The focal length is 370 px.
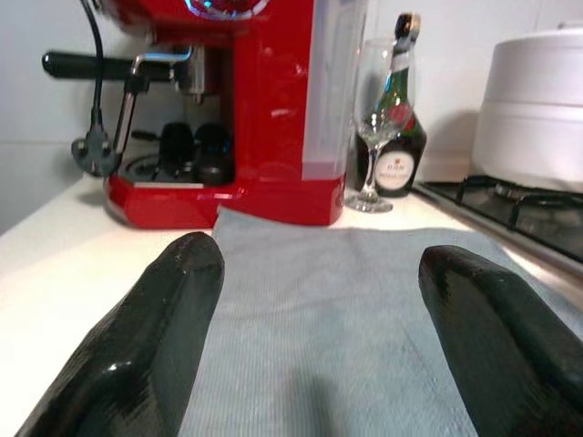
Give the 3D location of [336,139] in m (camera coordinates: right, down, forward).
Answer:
(0.043, -0.079, 0.378)

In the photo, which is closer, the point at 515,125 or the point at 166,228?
the point at 166,228

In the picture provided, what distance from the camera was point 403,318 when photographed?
0.227m

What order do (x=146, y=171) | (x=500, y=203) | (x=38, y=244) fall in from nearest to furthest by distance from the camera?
(x=38, y=244) → (x=146, y=171) → (x=500, y=203)

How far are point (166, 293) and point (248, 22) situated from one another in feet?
0.984

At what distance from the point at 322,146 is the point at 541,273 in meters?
0.224

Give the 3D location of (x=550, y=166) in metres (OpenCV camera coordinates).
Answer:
(0.292, -0.059, 0.420)

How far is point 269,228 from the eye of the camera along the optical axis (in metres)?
0.354

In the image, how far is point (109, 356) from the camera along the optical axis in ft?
0.188

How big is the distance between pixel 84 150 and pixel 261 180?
173mm

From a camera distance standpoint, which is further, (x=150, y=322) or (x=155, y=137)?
(x=155, y=137)

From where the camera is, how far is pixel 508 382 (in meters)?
0.064

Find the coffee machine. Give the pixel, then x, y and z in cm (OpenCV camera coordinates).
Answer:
(265, 110), at (-2.7, -9.9, 34.1)

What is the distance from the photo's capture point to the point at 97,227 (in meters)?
0.350

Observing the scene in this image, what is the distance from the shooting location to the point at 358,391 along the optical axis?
169 mm

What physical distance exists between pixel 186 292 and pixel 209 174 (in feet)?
1.000

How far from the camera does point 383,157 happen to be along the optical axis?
1.613ft

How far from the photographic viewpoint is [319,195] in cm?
38.0
